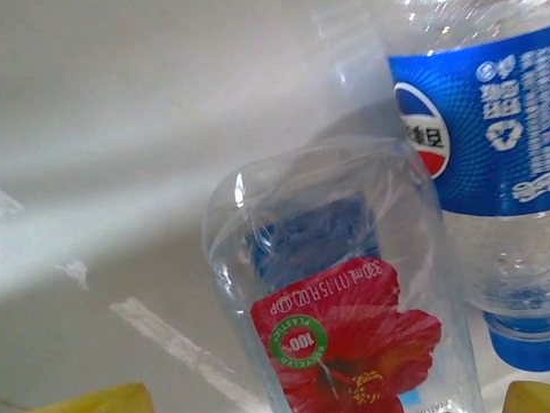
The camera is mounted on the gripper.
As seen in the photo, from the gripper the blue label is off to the right.
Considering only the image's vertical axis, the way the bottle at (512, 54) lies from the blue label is up.
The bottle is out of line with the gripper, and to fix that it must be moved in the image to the left.
